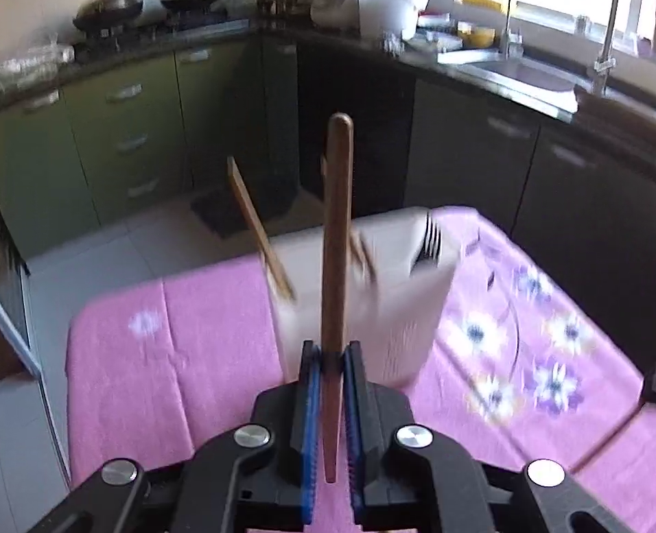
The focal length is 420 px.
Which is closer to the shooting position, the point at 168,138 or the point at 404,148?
the point at 404,148

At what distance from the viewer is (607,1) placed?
39.92 inches

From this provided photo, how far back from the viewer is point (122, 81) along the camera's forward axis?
4.527 ft

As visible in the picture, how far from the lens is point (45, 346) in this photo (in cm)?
127.1

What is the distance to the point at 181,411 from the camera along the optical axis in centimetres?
37.3

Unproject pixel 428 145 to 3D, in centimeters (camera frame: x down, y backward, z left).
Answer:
(-35.2, -116.9, -29.2)

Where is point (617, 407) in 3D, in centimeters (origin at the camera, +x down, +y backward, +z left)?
(15.5, -35.8, -31.0)

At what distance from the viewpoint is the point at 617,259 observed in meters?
0.806

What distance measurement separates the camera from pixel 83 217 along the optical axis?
1.601 meters

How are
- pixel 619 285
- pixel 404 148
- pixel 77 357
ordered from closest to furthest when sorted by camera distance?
pixel 77 357 → pixel 619 285 → pixel 404 148

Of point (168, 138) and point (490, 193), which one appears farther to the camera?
point (168, 138)

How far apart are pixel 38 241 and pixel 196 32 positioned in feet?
3.661

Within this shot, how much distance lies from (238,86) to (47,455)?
1.604 meters

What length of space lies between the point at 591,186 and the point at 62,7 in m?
2.158

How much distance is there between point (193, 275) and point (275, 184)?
5.037 ft

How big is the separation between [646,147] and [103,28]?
1.910 metres

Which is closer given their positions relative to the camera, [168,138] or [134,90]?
[134,90]

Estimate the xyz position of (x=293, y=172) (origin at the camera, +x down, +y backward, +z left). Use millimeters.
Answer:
(-429, -1897, 159)

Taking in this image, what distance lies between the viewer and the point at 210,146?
1796mm

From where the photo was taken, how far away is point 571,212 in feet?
2.855

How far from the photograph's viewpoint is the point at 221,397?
387 millimetres

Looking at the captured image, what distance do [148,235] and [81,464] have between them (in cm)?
159.3

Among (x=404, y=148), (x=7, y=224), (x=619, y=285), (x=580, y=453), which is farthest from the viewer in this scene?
(x=7, y=224)
